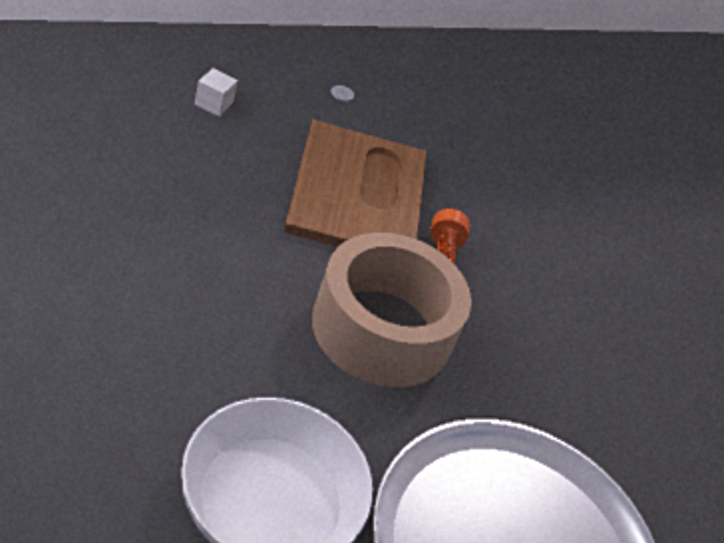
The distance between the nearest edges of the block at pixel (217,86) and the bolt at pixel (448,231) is 8 inches.
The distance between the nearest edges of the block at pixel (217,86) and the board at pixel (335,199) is 3 inches.
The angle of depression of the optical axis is 43 degrees.
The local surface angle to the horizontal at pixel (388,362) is 90 degrees.
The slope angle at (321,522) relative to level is 0 degrees.
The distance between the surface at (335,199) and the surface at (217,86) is 6 inches.
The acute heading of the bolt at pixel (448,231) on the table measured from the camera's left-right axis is 80 degrees.
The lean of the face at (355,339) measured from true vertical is 0 degrees.
